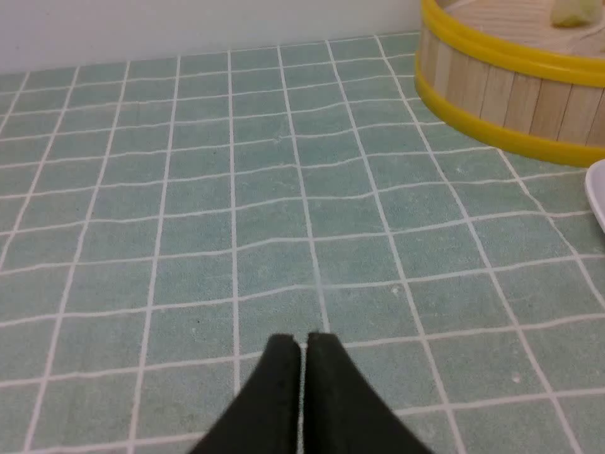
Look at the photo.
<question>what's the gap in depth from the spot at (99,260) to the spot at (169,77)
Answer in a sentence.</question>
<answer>The spot at (169,77) sits deeper in the scene than the spot at (99,260), by 0.182 meters.</answer>
